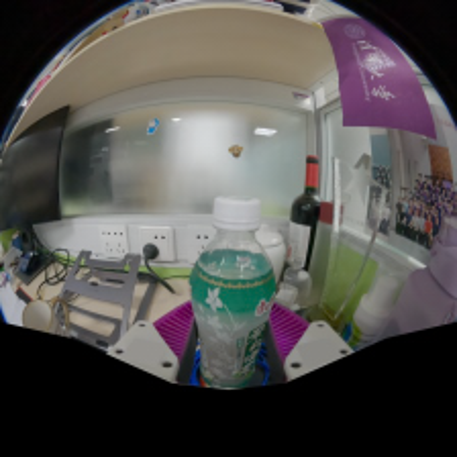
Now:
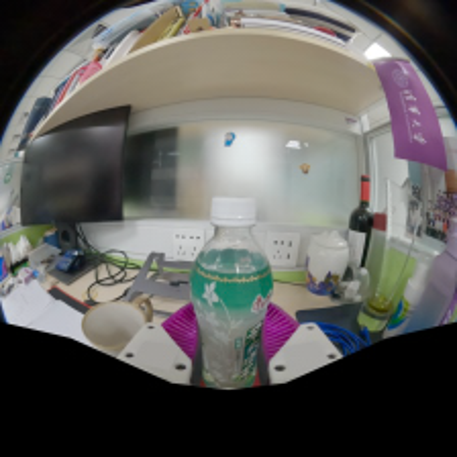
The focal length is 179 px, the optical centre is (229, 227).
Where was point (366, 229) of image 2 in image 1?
[311, 221]
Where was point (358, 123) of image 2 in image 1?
[310, 98]
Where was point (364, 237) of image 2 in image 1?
[309, 231]
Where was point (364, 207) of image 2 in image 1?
[309, 194]
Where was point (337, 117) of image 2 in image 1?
[282, 92]
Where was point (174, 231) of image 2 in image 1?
[101, 228]
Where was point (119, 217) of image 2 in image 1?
[57, 216]
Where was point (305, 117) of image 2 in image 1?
[239, 93]
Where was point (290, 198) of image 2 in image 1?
[218, 186]
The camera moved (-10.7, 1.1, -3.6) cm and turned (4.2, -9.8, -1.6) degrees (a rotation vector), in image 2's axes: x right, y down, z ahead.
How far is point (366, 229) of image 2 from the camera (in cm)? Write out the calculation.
Match in image 1: (311, 221)
Lens distortion: too large to triangulate
Estimated depth: about 31.6 cm
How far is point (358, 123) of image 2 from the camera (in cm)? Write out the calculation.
Match in image 1: (310, 98)
Lens distortion: too large to triangulate
Estimated depth: about 32.8 cm
